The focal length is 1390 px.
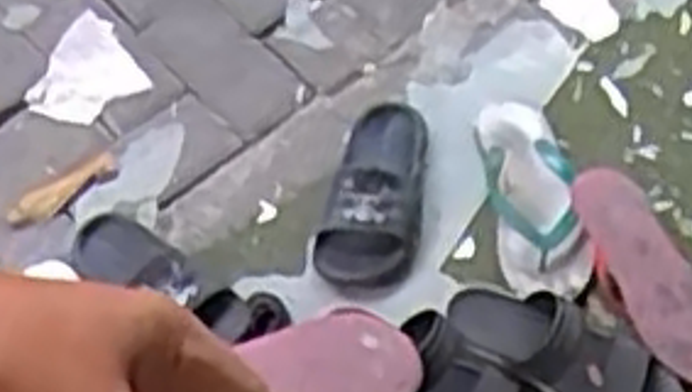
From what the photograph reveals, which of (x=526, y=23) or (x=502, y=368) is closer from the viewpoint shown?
(x=502, y=368)

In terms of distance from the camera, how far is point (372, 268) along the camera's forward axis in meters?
1.511

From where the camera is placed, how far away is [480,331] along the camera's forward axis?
57.07 inches

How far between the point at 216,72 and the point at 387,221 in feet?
1.227

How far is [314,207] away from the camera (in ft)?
5.138

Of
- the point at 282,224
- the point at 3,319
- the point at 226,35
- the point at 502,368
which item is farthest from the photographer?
the point at 226,35

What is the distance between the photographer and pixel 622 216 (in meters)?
1.521

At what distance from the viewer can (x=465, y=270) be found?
5.126 feet

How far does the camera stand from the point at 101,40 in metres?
1.800

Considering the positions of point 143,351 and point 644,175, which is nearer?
point 143,351

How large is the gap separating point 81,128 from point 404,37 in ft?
1.424

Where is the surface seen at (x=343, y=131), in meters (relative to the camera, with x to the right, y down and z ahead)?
(-0.003, -0.077, 1.661)

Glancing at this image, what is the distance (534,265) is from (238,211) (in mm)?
341

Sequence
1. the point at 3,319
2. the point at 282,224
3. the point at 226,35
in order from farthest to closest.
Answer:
the point at 226,35 > the point at 282,224 > the point at 3,319

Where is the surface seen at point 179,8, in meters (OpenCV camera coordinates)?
(-0.220, -0.248, 1.822)

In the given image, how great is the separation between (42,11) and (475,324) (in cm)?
76.3

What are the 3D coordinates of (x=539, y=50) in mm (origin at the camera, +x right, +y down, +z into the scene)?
(230, -174, 1678)

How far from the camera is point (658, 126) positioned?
163.4 centimetres

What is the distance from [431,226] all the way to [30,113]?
52.3 centimetres

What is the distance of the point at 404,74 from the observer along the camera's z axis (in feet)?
5.756

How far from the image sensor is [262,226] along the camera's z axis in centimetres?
159.0

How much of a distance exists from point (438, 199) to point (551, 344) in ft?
0.861

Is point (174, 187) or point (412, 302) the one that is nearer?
point (412, 302)
